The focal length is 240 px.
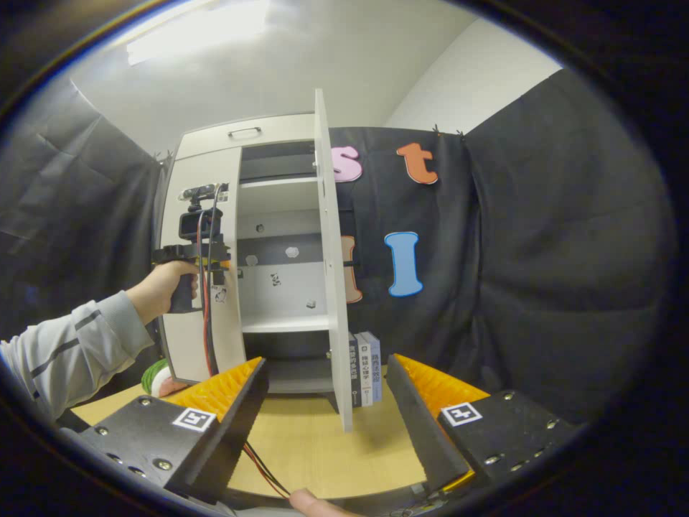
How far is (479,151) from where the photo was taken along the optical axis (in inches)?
37.52

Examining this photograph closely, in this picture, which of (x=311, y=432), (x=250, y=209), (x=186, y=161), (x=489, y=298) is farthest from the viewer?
(x=489, y=298)

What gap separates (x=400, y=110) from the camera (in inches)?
74.70

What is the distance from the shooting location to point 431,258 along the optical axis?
1.008 m

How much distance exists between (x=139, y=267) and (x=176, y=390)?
642 mm

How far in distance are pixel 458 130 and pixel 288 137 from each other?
3.835ft

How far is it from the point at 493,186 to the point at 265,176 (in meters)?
1.032

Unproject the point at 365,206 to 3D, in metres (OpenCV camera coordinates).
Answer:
(0.097, -0.264, 1.009)

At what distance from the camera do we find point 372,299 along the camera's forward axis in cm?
98.3

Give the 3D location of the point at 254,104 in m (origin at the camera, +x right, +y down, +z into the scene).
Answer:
(-0.857, -1.782, 1.705)

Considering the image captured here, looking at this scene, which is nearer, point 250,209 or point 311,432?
point 311,432

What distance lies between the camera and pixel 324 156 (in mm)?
359

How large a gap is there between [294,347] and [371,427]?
0.471 m

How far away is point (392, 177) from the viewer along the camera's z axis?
1.023 meters

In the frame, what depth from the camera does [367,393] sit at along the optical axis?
61.6cm

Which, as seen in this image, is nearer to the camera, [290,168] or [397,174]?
[290,168]

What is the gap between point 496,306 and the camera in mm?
905

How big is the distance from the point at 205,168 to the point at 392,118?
2.290 metres

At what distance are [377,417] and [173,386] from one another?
0.688m

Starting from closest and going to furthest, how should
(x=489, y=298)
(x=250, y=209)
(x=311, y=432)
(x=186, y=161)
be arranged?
(x=311, y=432)
(x=186, y=161)
(x=250, y=209)
(x=489, y=298)

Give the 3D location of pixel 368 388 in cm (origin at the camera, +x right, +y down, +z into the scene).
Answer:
(8.5, 46.3, 61.9)

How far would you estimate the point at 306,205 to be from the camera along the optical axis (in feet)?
2.593
